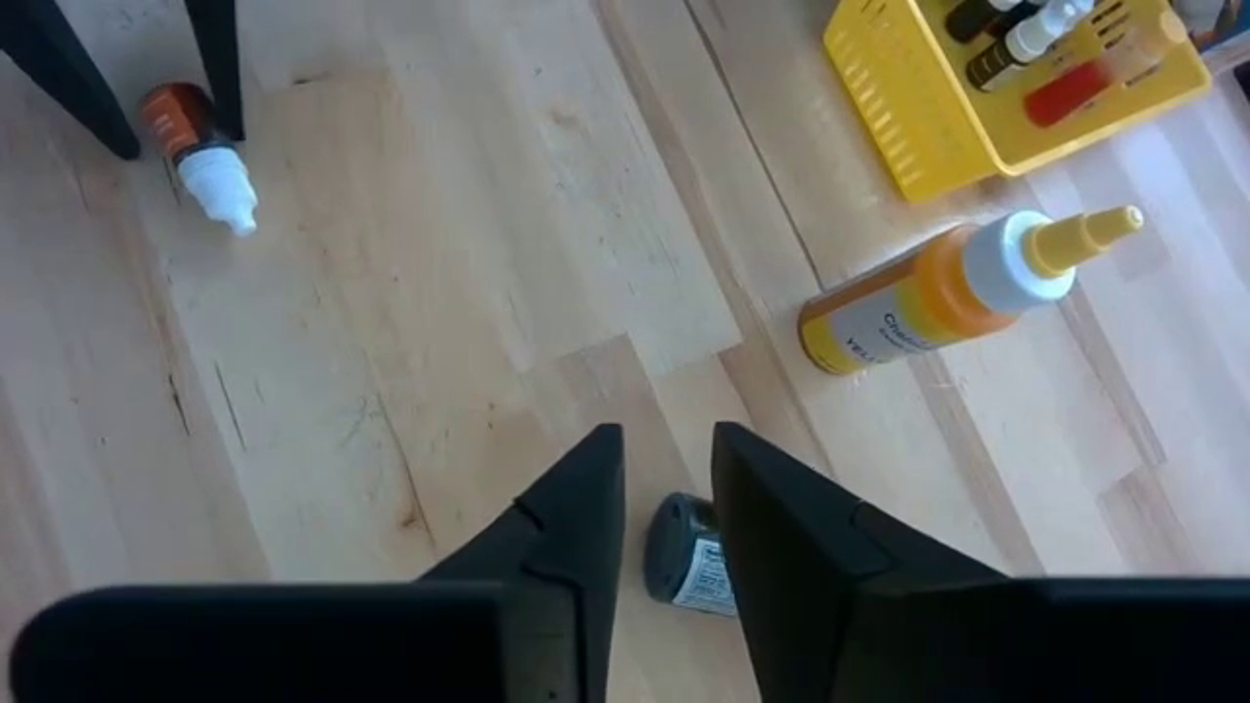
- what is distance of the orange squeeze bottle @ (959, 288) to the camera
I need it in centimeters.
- about 18.4 centimeters
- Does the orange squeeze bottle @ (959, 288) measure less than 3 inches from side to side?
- yes
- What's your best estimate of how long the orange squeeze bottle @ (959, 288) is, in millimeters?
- about 117 millimeters
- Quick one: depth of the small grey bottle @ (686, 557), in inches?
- about 7.4 inches
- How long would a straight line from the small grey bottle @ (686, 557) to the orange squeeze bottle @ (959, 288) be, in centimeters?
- about 11.2 centimeters
